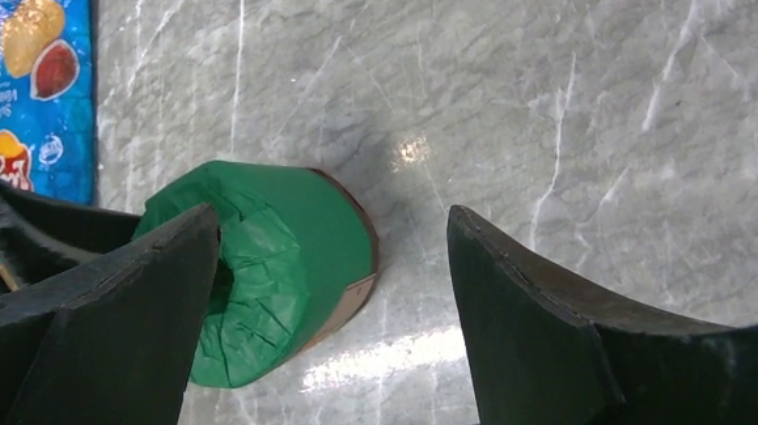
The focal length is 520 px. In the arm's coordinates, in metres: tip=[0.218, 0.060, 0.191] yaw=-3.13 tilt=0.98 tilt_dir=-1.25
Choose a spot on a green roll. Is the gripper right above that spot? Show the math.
Green roll: pixel (296, 270)
Where the gripper would land: (468, 194)
Offset right in the picture ≈ -0.056 m
Offset up in the picture ≈ -0.032 m
Picture right, in the arm's axes = (cos(yaw), sin(yaw)) = (cos(-3.13), sin(-3.13)) = (-1.000, -0.012)
Picture up, in the arm's axes = (-sin(yaw), cos(yaw)) = (0.012, -1.000)
Move = offset right × picture right + offset up × picture up = -0.056 × (-1.000, -0.012) + (-0.032) × (0.012, -1.000) = (0.056, 0.033) m
Target = tip + move = (0.218, 0.060) + (0.056, 0.033) = (0.274, 0.093) m
Length of the move = √(0.056² + 0.033²) = 0.065 m
Lined up (within 0.02 m)? 0.065 ≥ 0.02, so no
